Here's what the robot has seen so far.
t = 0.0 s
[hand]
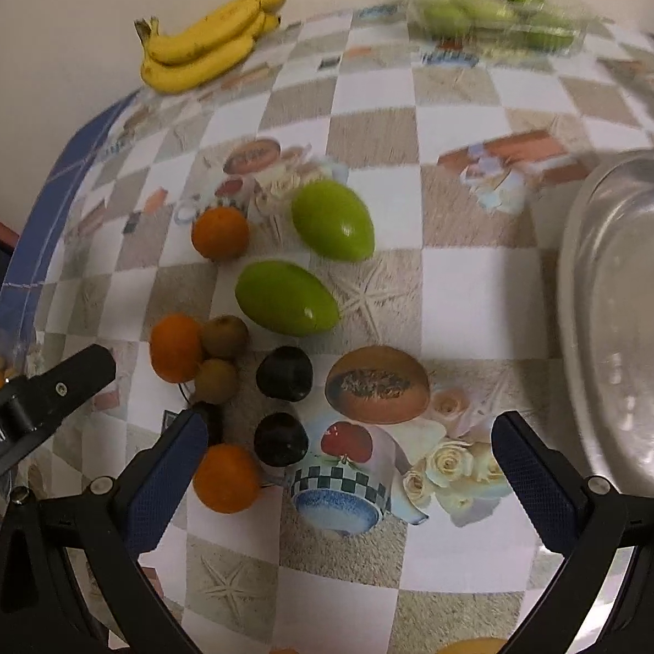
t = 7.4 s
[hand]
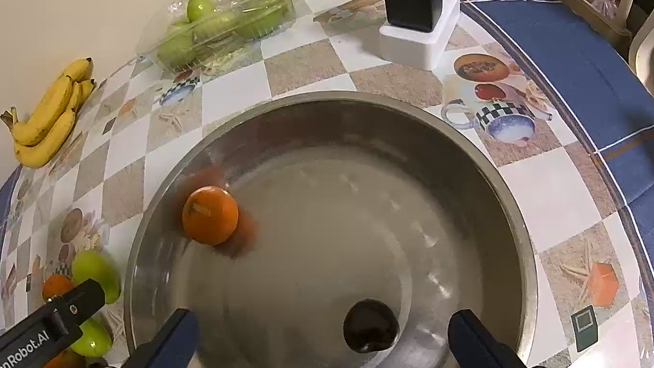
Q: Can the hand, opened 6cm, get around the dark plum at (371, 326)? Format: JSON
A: {"answer": true}
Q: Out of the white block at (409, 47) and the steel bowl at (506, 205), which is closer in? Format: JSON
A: {"answer": "steel bowl"}
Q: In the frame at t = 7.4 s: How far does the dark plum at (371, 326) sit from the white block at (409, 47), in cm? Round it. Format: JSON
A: {"answer_cm": 20}
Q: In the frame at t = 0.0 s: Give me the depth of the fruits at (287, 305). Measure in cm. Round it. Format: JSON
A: {"answer_cm": 16}
